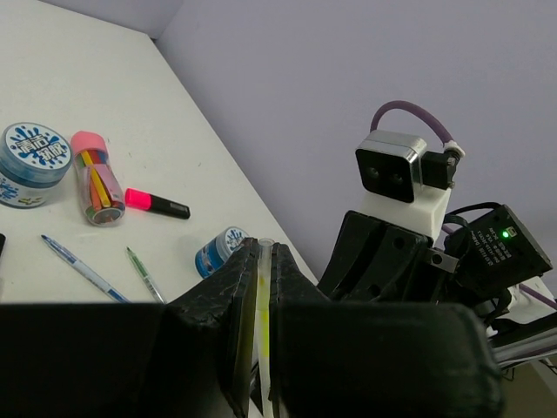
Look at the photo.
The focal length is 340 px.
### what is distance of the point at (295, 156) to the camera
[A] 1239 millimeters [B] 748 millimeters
[B] 748 millimeters

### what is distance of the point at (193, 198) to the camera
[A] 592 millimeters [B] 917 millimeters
[A] 592 millimeters

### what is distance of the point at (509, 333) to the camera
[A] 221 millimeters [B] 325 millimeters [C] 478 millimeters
[C] 478 millimeters

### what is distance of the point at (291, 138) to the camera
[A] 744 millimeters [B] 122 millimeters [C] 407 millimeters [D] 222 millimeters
[A] 744 millimeters

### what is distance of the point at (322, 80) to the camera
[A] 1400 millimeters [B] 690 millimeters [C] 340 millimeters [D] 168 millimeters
[B] 690 millimeters

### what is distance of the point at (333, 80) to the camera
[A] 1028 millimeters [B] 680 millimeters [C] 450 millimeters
[B] 680 millimeters

